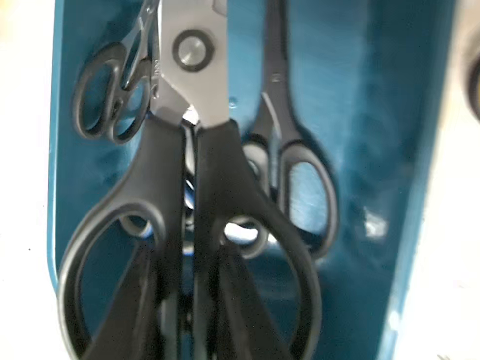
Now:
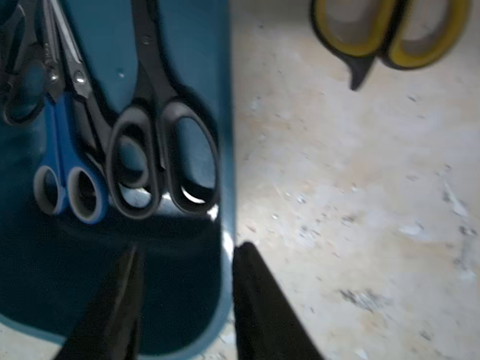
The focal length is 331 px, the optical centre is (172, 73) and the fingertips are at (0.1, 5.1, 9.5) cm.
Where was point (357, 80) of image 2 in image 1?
out of view
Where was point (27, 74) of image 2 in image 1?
[134, 90]
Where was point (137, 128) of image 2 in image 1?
[253, 165]
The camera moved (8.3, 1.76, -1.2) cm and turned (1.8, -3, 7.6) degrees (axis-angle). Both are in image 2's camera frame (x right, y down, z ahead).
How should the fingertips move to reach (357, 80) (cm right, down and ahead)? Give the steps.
In image 1: out of view, so can't triangulate
Depth by eye ≈ 16.1 cm
Right of the camera = (x − centre x) × depth / focal length = (357 − 172) × 16.1 / 331 = 9.0 cm
Down from the camera = (y − centre y) × depth / focal length = (80 − 73) × 16.1 / 331 = 0.3 cm
From the fingertips = (right, down, depth) − fingertips = (9.0, 0.3, 16.1) − (0.1, 5.1, 9.5) = (8.9, -4.8, 6.6) cm
Would closing now pinch that exact spot? no
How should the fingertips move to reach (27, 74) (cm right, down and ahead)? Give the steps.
In image 1: (134, 90)
Lens distortion: small
Corrected for the turn = (134, 90) rotated by (-1.8, 3, -7.6) degrees = (155, 104)
Parallax in x = 155 − 27 = 128 px
Pixels from centre = 155 − 172 = -17 px
Depth = (focal length × move right − pixels from centre × move ahead) / parallax = (331 × 8.3 − (-17) × (-1.2)) / 128 = (2747.3 − 20.4) / 128 = 2726.9 / 128 = 21.3 cm
Right of the camera = (x − centre x) × depth / focal length = (27 − 172) × 21.3 / 331 = -9.3 cm
Down from the camera = (y − centre y) × depth / focal length = (74 − 73) × 21.3 / 331 = 0.1 cm
From the fingertips = (right, down, depth) − fingertips = (-9.3, 0.1, 21.3) − (0.1, 5.1, 9.5) = (-9.4, -5.0, 11.8) cm
Would closing now pinch that exact spot? no
